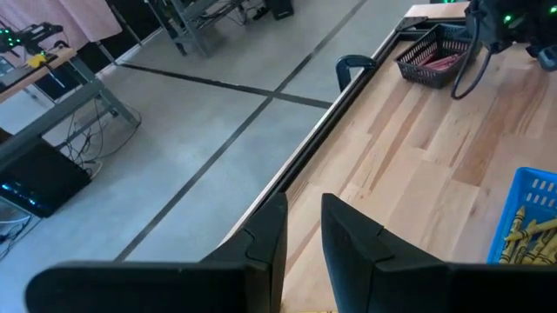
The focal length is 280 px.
**Which way should the yellow crayon located at (519, 217) slide to reach the nearer side edge of the photo, right or left?**
right

**To slide the yellow crayon located at (519, 217) toward the centre of the photo, which side of it should you push on, left or right?**
right

